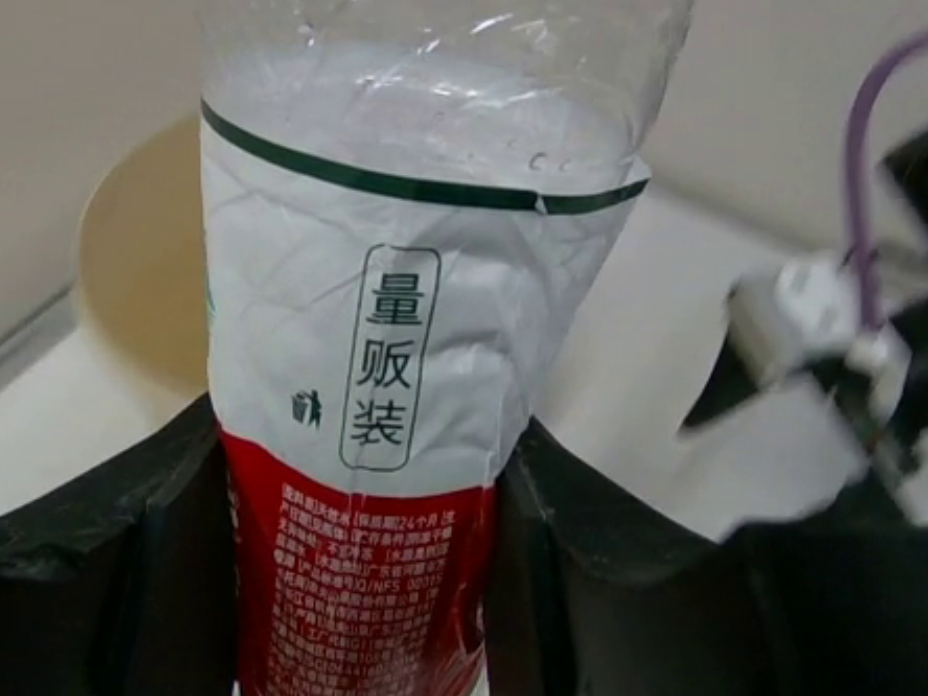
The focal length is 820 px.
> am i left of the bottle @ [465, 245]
yep
